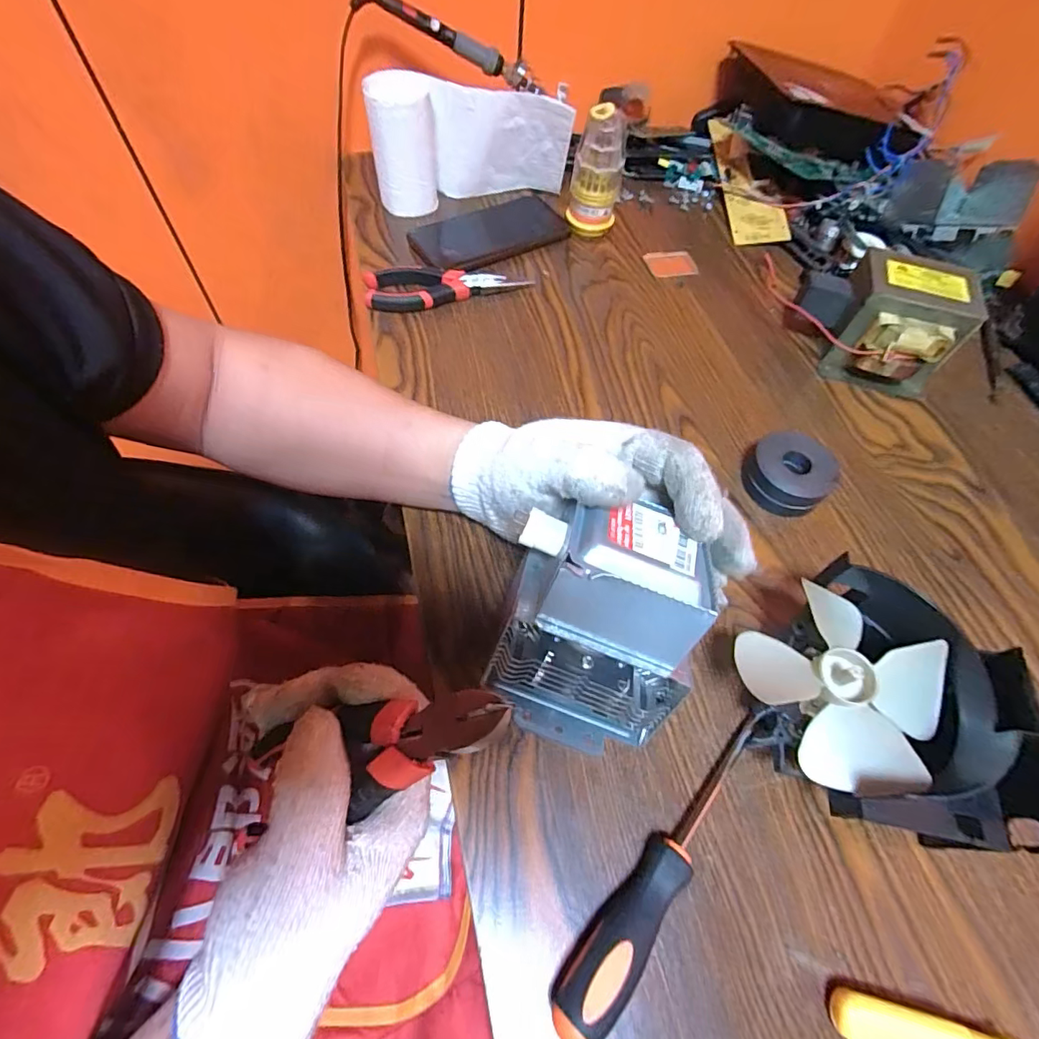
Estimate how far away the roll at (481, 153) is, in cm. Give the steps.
Edges: (366, 121), (575, 121)
Physical span across the line of sight ≈ 22.3 cm
Span in pixels = 575 - 366 = 209 px
Focal length ≈ 520 px
Depth = focal length · physical span / span in pixels = 520 · 22.3 / 209 = 55.5 cm
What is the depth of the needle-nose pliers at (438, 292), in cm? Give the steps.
Edges: (364, 284), (534, 284)
Physical span across the line of sight ≈ 16.5 cm
Span in pixels = 534 - 364 = 170 px
Depth = focal length · physical span / span in pixels = 520 · 16.5 / 170 = 50.5 cm
